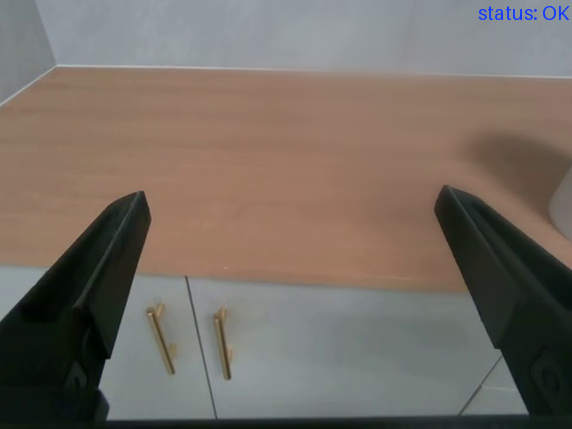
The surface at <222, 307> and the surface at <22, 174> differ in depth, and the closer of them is the surface at <222, 307>.
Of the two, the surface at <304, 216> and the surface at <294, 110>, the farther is the surface at <294, 110>.
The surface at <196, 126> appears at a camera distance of 65 cm.
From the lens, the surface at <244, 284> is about 42 cm away.
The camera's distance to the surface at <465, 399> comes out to 65 cm.
